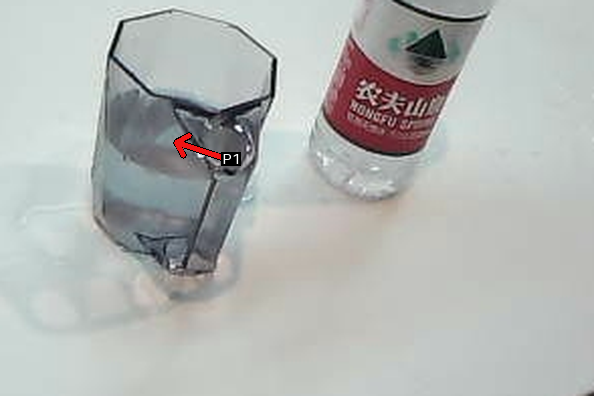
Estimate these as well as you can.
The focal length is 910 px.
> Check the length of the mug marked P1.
Around 123 millimeters.
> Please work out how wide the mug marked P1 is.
Around 77 millimeters.
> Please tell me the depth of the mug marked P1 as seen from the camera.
Around 403 millimeters.
